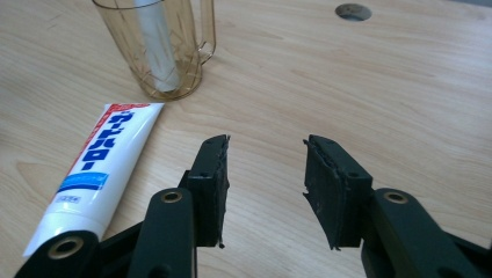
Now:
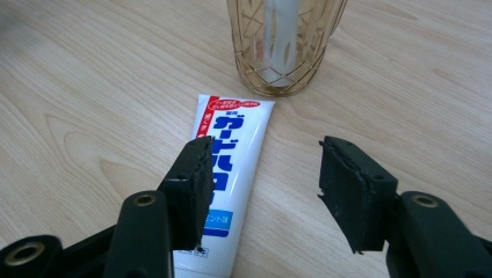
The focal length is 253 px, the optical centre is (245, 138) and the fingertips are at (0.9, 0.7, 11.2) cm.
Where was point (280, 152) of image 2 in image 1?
[166, 138]
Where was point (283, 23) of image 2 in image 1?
[154, 43]
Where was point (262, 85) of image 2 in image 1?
[154, 92]
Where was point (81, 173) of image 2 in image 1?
out of view
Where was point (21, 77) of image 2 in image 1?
out of view
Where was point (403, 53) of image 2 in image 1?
[270, 62]
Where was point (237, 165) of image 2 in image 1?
[119, 144]
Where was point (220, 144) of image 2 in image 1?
[109, 132]
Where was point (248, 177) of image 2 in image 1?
[132, 156]
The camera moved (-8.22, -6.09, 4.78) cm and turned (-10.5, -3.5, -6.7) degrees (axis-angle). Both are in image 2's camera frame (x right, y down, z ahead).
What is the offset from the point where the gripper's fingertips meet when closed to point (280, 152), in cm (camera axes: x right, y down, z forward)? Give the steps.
Same point in image 1: (166, 138)
Lens distortion: small
Corrected for the turn = (166, 138) rotated by (10.5, 3.5, 6.7) degrees = (185, 83)
Disparity in x = 185 - 280 = -95 px
Pixels from centre = 185 - 245 = -60 px
Depth = (focal length * move right - pixels from centre * move ahead) / disparity = (253 * (-8.22) - (-60) * 4.78) / (-95) = (-2079.66 - (-286.8)) / (-95) = -1792.86 / (-95) = 18.9 cm
Right of the camera = (x - centre x) * depth / focal length = (280 - 245) * 18.9 / 253 = 2.6 cm
Down from the camera = (y - centre y) * depth / focal length = (152 - 138) * 18.9 / 253 = 1.0 cm
From the fingertips = (right, down, depth) - fingertips = (2.6, 1.0, 18.9) - (0.9, 0.7, 11.2) = (1.7, 0.3, 7.7) cm
Would the fingertips close on that exact spot? no
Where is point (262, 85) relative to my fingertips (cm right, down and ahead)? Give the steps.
Same point in image 1: (154, 92)
Lens distortion: small
Corrected for the turn = (154, 92) rotated by (10.5, 3.5, 6.7) degrees = (176, 33)
Disparity in x = 176 - 262 = -86 px
Pixels from centre = 176 - 245 = -69 px
Depth = (focal length * move right - pixels from centre * move ahead) / disparity = (253 * (-8.22) - (-69) * 4.78) / (-86) = (-2079.66 - (-329.82)) / (-86) = -1749.84 / (-86) = 20.3 cm
Right of the camera = (x - centre x) * depth / focal length = (262 - 245) * 20.3 / 253 = 1.4 cm
Down from the camera = (y - centre y) * depth / focal length = (85 - 138) * 20.3 / 253 = -4.3 cm
From the fingertips = (right, down, depth) - fingertips = (1.4, -4.3, 20.3) - (0.9, 0.7, 11.2) = (0.5, -5.0, 9.1) cm
Would the fingertips close on that exact spot? no
